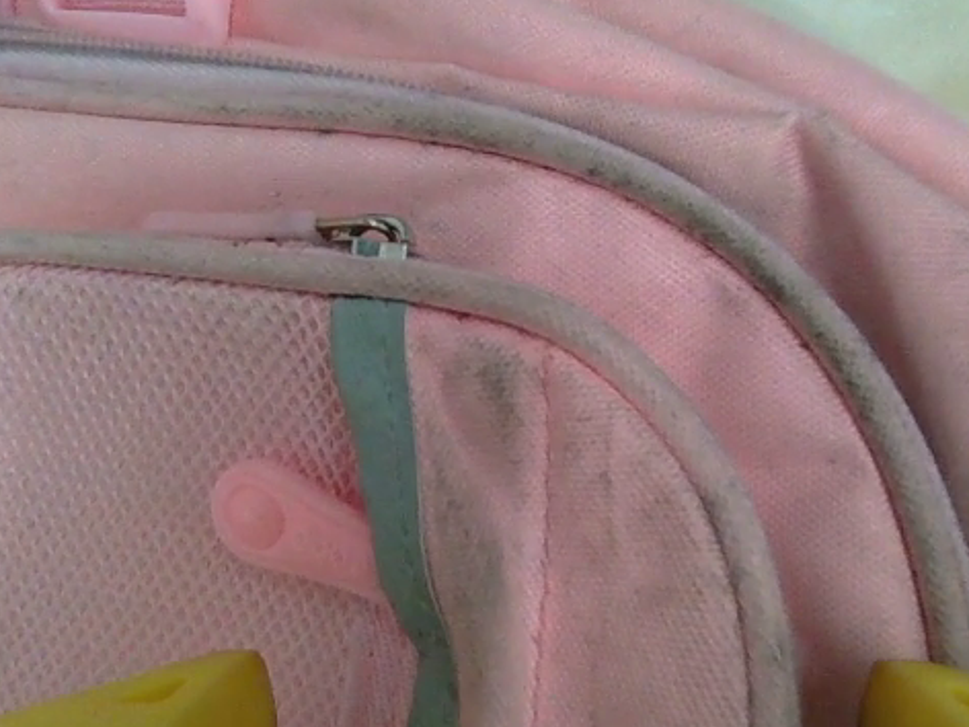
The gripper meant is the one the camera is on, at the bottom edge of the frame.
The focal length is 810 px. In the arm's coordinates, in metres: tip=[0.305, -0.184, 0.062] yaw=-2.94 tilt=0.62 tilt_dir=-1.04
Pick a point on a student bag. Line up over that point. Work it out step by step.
Student bag: at (614, 522)
Where the gripper would land: (566, 700)
Gap right in the picture ~ 0.006 m
Gap up in the picture ~ 0.020 m
Picture right, in the arm's axes = (cos(yaw), sin(yaw)) = (cos(-2.94), sin(-2.94)) = (-0.980, -0.200)
Picture up, in the arm's axes = (-sin(yaw), cos(yaw)) = (0.200, -0.980)
Move = gap right * picture right + gap up * picture up = 0.006 * (-0.980, -0.200) + 0.020 * (0.200, -0.980) = (-0.002, -0.021) m
New position = tip + move = (0.305, -0.184) + (-0.002, -0.021) = (0.303, -0.205) m
Length of the move = sqrt((-0.002)**2 + (-0.021)**2) = 0.021 m
Already lined up (within 0.02 m)? 0.021 >= 0.02, so no
